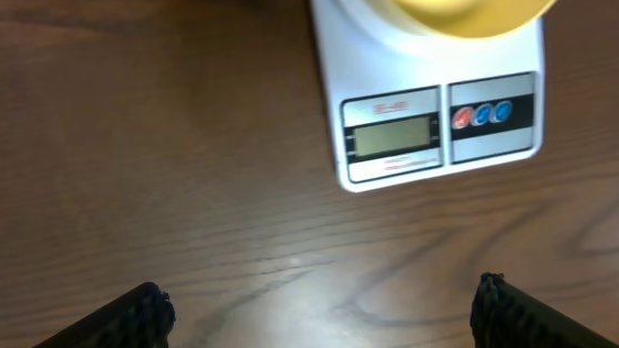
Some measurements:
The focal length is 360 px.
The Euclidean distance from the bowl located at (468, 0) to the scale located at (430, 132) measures 3.2 in.
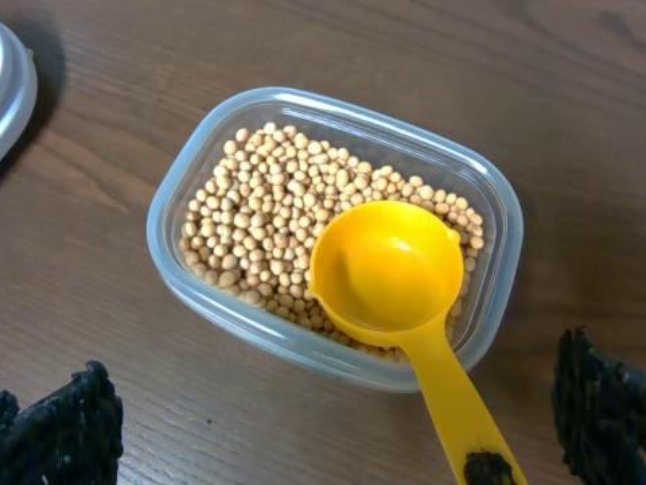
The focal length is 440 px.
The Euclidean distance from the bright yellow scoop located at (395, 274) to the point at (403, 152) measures 2.4 in.
